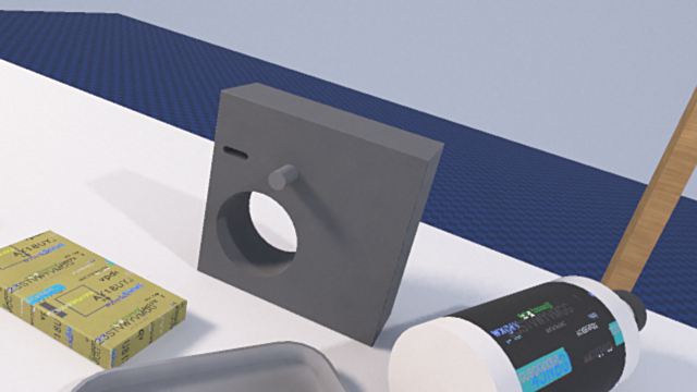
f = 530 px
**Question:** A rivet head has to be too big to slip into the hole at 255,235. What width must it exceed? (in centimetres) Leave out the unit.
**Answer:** 5.5

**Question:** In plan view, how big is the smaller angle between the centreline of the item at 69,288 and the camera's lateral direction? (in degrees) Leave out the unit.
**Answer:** 24

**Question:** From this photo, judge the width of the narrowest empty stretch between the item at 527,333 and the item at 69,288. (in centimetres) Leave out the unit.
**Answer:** 11.4

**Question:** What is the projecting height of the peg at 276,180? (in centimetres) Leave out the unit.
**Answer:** 1.5

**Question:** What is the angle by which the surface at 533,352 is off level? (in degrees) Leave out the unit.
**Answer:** 29

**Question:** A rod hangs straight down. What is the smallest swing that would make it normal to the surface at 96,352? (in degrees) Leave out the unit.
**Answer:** 90

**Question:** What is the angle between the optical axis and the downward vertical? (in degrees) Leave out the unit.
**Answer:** 67

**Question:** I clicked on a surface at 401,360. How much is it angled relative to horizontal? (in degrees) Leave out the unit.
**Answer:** 90

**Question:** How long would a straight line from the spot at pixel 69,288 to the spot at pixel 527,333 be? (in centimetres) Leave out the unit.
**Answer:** 22.9

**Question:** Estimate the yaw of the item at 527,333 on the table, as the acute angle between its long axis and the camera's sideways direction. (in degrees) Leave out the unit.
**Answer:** 37

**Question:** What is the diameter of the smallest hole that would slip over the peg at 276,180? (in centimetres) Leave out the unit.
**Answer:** 1.0

